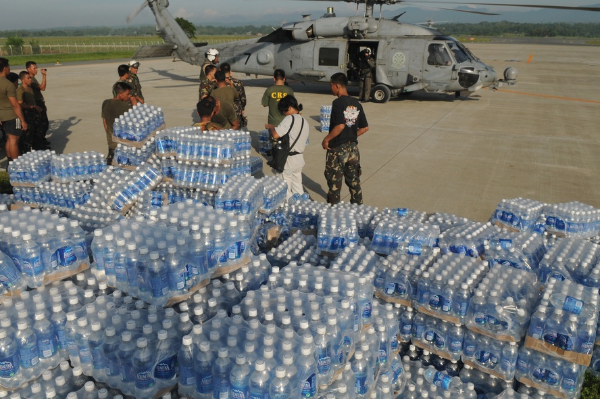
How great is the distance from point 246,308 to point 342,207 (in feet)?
11.6

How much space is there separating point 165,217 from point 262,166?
19.0 feet

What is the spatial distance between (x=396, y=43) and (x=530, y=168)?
861 centimetres

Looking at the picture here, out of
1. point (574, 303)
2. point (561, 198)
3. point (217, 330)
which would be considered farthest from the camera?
point (561, 198)

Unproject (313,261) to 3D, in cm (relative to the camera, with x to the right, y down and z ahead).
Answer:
(16, 76, 535)

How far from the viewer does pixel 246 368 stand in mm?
2614

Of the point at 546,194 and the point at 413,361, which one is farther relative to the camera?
the point at 546,194

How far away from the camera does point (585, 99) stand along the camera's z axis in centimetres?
1992

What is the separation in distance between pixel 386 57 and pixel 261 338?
16.1 m

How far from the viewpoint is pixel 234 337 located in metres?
2.78

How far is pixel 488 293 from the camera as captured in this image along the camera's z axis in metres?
4.04

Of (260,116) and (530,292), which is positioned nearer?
(530,292)

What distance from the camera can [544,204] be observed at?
20.9 feet

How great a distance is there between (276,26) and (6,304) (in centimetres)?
1890

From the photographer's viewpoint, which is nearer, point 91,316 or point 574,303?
point 91,316

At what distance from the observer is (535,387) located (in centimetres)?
396

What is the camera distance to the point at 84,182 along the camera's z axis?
711cm

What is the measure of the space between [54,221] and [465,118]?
48.3ft

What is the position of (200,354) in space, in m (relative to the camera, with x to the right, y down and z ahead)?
(-0.63, 0.98, 2.78)

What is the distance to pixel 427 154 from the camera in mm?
11402

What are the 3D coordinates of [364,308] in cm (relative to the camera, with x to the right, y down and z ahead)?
(53, 89, 361)

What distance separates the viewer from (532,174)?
1000 centimetres

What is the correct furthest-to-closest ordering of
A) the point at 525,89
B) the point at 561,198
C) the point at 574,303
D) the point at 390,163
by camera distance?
the point at 525,89, the point at 390,163, the point at 561,198, the point at 574,303
